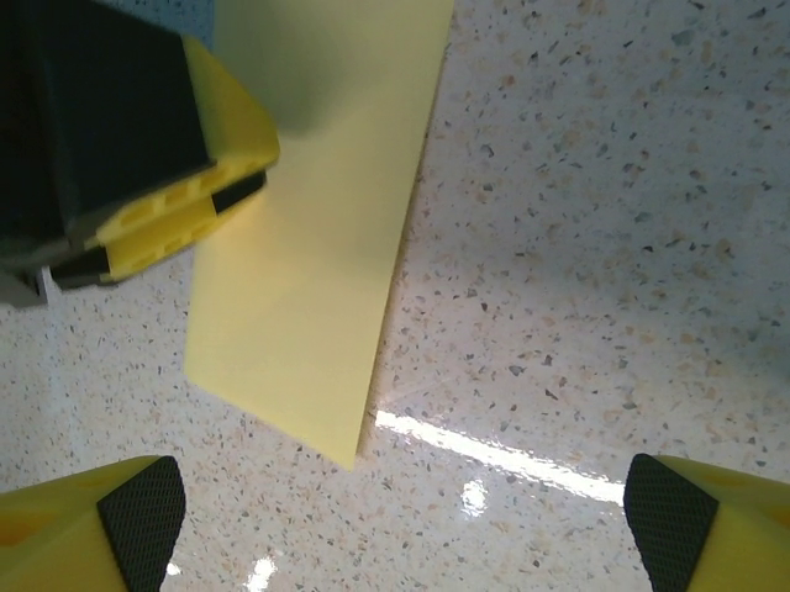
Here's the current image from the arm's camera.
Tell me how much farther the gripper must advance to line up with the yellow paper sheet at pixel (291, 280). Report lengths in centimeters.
About 9.8 cm.

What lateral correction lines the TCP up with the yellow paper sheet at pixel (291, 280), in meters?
Approximately 0.041 m to the left.

